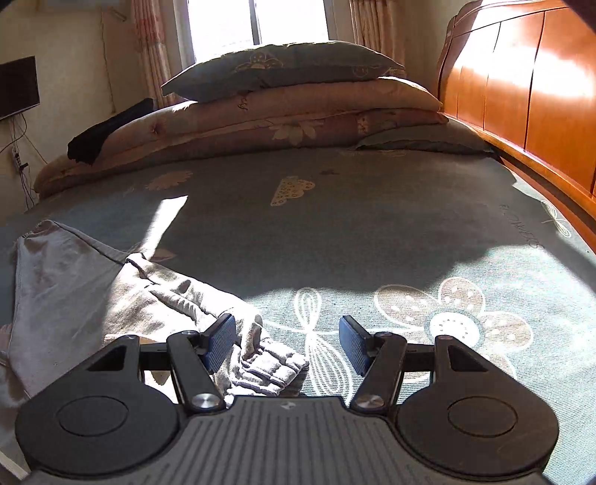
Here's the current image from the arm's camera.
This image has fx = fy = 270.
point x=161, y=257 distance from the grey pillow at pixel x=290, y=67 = 0.673 meters
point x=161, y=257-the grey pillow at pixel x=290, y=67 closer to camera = point x=161, y=257
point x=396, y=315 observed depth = 0.188 meters
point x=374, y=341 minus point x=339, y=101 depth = -0.599 meters
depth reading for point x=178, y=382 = 0.064 meters
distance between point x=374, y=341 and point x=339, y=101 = 0.767 meters
